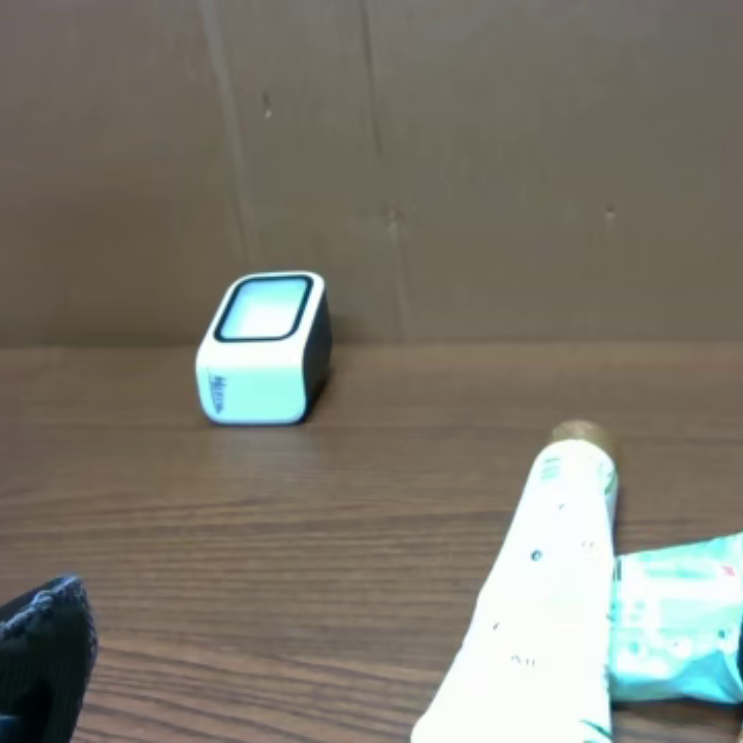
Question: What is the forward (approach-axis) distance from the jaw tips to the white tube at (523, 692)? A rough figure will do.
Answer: Looks like 11 cm.

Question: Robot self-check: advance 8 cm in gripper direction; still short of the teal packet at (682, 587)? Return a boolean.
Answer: true

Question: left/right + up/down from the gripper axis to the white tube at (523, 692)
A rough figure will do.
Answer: Move the gripper 4 cm right and 15 cm down.

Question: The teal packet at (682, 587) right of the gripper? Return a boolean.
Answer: true

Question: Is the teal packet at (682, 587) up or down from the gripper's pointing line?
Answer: Shift down.

